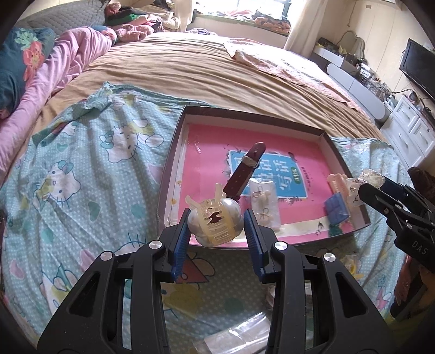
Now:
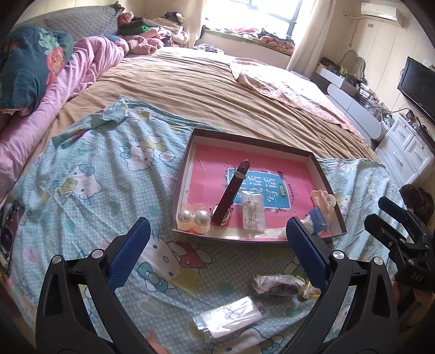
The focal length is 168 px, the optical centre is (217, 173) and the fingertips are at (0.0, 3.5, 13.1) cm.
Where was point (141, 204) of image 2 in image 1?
[122, 203]
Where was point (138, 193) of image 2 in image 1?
[119, 189]
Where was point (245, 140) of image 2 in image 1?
[248, 117]
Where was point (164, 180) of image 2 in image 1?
[149, 170]
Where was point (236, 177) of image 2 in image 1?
[245, 164]
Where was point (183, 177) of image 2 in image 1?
[173, 165]
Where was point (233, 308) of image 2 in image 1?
[243, 330]
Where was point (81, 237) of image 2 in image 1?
[59, 248]
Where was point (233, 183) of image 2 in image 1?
[240, 171]
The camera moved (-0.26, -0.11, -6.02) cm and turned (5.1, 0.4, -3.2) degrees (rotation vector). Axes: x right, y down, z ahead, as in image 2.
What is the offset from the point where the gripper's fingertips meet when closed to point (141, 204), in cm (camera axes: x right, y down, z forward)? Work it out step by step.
In image 1: (122, 203)
Lens distortion: too large to triangulate
Depth by eye ≈ 23.6 cm
Right of the camera ≈ -11.7 cm
Down from the camera ≈ 4.7 cm
From the fingertips = (right, down, depth) - fingertips = (-11.7, 4.7, 23.6) - (0.0, 3.5, 13.1) = (-11.7, 1.2, 10.5) cm
Between the fingers? no
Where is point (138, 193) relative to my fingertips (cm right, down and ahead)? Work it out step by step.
In image 1: (119, 189)
Lens distortion: too large to triangulate
Depth by eye ≈ 24.8 cm
Right of the camera ≈ -12.7 cm
Down from the camera ≈ 3.1 cm
From the fingertips = (right, down, depth) - fingertips = (-12.7, 3.1, 24.8) - (0.0, 3.5, 13.1) = (-12.7, -0.4, 11.7) cm
Between the fingers? no
